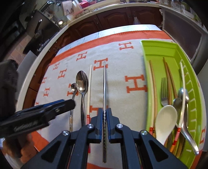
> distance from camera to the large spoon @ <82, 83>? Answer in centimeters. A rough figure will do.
20 cm.
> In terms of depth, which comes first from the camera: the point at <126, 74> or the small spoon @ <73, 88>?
The point at <126, 74>.
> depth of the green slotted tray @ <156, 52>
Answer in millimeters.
165 mm.
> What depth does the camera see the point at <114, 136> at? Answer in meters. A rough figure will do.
0.07 m.
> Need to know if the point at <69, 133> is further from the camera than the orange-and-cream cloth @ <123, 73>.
No.
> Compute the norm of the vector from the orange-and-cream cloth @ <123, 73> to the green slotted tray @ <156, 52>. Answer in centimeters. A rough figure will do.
11 cm.
